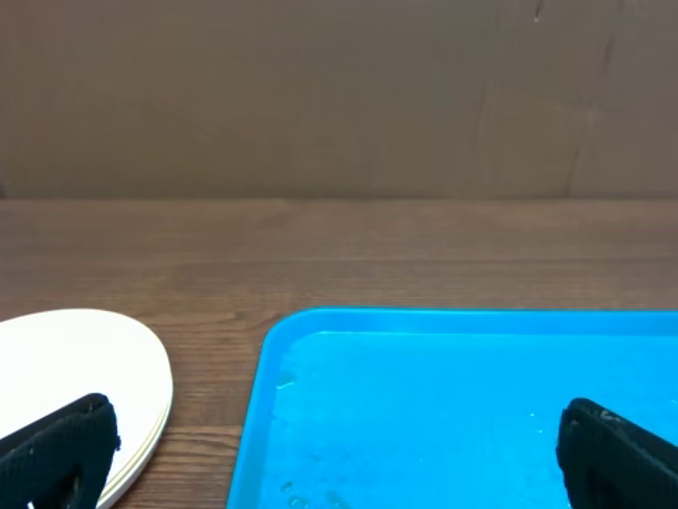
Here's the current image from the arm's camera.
the spot at pixel (x=372, y=440) / the spot at pixel (x=625, y=328) distance (meters): 0.240
closer: the spot at pixel (x=558, y=334) or the spot at pixel (x=617, y=77): spot at pixel (x=558, y=334)
depth at the spot at pixel (x=372, y=440) (meters): 0.285
distance between the spot at pixel (x=150, y=132) and the spot at pixel (x=617, y=77) (meters): 0.582
the spot at pixel (x=524, y=89) depth (from camera) (meters): 0.556
depth of the spot at pixel (x=150, y=132) (meters): 0.584
